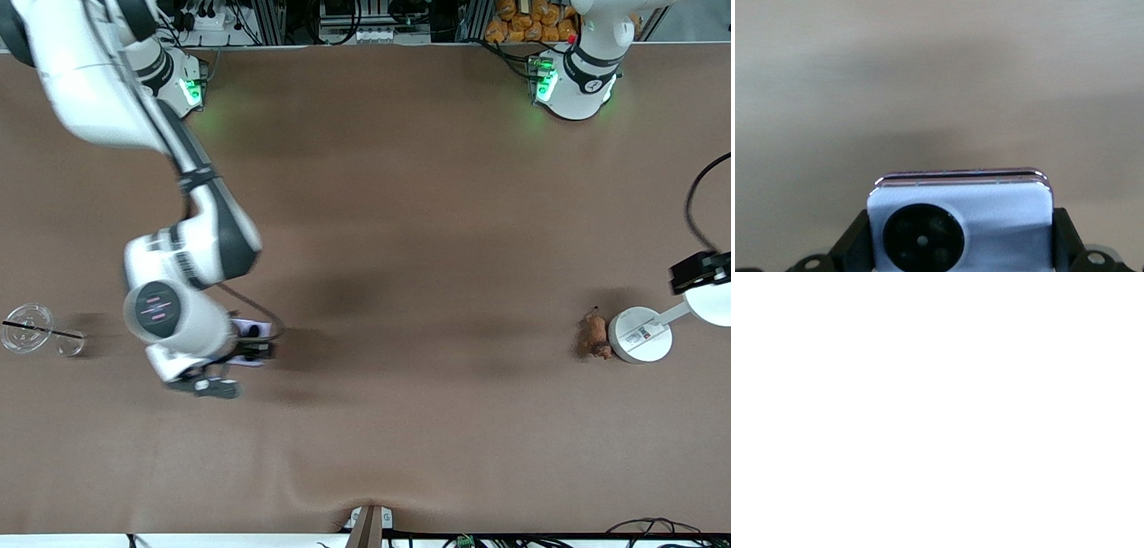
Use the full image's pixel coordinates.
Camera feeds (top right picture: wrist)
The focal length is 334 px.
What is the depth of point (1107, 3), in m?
0.25
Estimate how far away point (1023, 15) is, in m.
0.25
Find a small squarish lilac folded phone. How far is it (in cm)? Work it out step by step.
Location: (960, 237)
Edge pixels: (872, 234), (1050, 234)
Span in the image = 1050 - 872 = 178 px
Physical span ≈ 7.3 cm
Depth = focal length × physical span / span in the image = 334 × 7.3 / 178 = 13.7 cm
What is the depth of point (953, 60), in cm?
25.9
